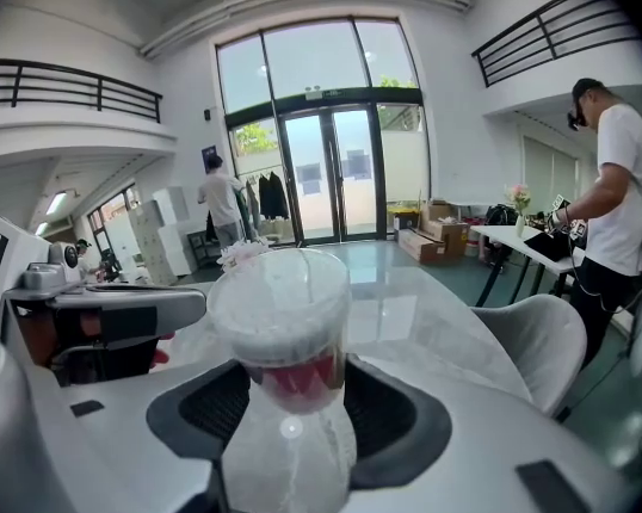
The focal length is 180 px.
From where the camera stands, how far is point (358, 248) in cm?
298.2

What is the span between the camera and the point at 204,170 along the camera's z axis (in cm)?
258.0

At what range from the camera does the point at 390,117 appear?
2611 mm

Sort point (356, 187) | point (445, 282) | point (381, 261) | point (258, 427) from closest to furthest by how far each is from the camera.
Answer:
point (258, 427) → point (445, 282) → point (381, 261) → point (356, 187)

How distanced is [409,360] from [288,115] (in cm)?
346.5

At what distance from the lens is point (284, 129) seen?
2663mm

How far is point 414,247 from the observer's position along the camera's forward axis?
7.743 ft

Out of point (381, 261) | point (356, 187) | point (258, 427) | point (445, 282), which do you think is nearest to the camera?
point (258, 427)

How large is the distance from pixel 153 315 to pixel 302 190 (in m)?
3.186

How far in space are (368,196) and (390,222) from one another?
0.619 m

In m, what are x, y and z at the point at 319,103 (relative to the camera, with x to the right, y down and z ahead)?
(0.036, -2.501, 2.483)

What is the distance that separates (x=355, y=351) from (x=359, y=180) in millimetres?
3068

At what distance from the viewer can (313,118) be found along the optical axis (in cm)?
262.0

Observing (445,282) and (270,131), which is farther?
(270,131)

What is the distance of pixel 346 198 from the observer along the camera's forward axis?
3.064 m

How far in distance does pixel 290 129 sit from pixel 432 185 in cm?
258.2

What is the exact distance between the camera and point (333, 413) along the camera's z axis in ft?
0.719

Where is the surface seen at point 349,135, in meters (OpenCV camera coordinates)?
(0.500, -2.002, 2.719)

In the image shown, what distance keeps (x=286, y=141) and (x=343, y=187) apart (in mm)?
1233

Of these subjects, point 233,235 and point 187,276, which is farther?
point 187,276

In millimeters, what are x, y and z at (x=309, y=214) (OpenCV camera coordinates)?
(-195, -755, 3172)

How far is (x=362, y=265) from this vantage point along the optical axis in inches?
93.67

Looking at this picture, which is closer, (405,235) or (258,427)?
(258,427)
